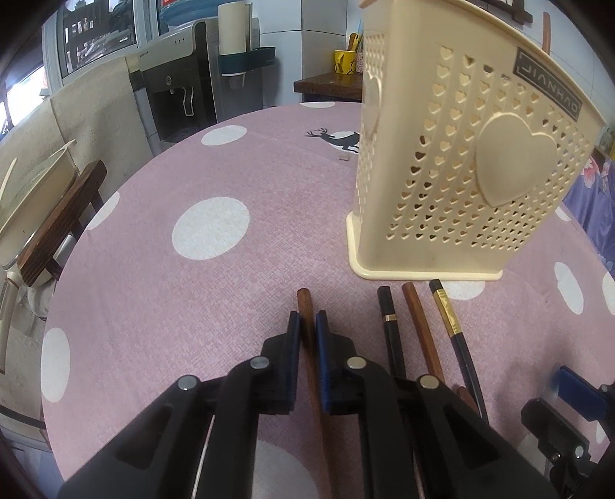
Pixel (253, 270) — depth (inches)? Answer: 5.9
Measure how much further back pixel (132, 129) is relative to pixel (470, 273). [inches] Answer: 16.7
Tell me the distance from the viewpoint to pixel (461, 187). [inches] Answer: 3.4
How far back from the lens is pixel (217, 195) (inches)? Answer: 7.9
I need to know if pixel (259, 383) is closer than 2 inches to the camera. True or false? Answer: false
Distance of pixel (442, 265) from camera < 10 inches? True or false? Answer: true
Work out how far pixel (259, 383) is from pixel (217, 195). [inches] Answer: 7.0
